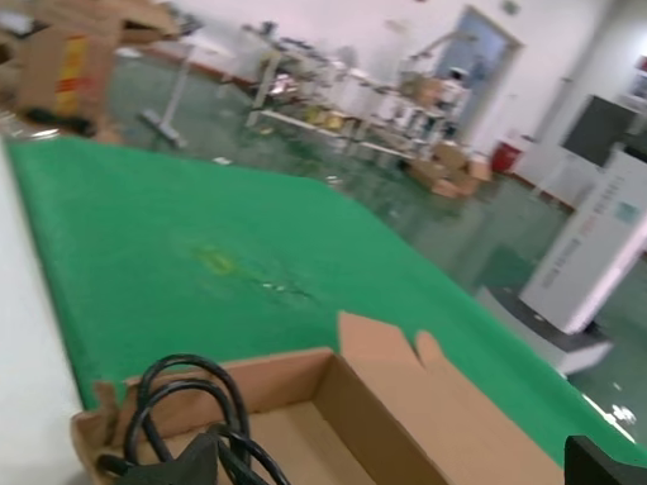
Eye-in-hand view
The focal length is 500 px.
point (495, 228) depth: 4.479 m
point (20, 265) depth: 0.445 m
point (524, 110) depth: 6.385 m
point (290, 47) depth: 4.311 m
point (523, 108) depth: 6.353 m
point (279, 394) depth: 0.398 m
